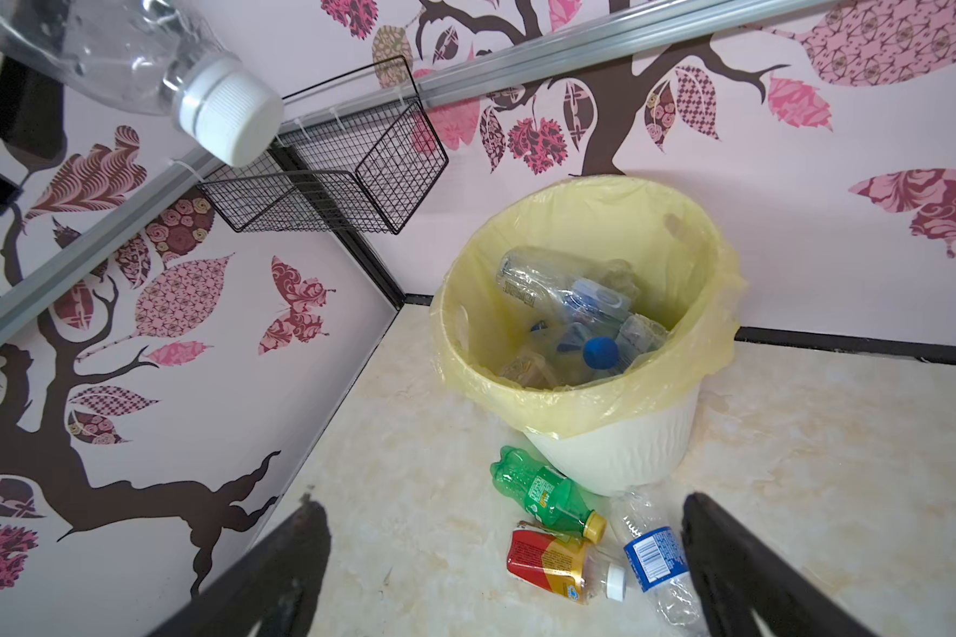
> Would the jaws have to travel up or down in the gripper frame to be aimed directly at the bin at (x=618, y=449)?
down
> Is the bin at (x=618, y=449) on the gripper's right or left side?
right
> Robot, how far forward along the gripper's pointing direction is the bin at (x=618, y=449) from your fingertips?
7.5 inches
